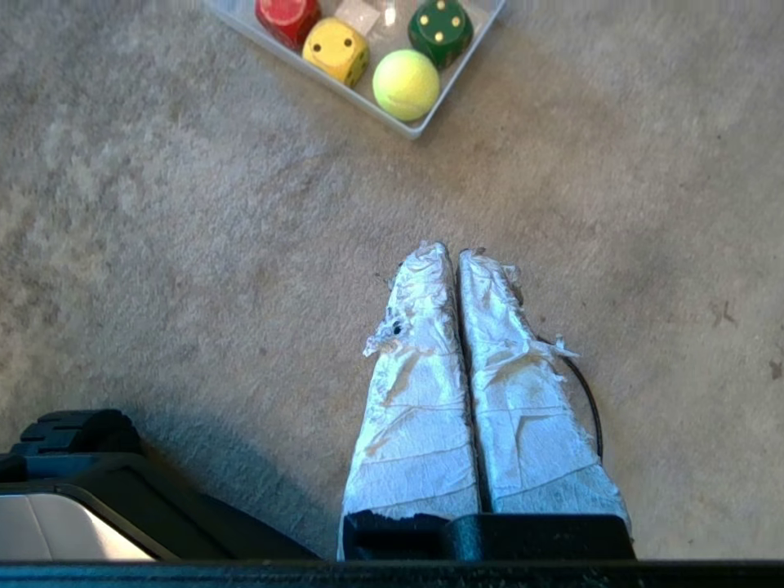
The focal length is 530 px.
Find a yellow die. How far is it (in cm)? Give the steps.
Pixel: (336, 51)
Endpoints: (310, 30), (366, 67)
Apparent size = √((366 − 310)² + (67 − 30)²) = 67 px
True size ≈ 6.2 cm
Depth = focal length × true size / apparent size = 530 × 6.2 / 67 = 49.0 cm
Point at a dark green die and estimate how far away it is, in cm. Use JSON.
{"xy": [439, 30], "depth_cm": 49.7}
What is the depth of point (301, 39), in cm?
52.2
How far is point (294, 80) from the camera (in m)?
0.554
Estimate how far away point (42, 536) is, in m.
0.315
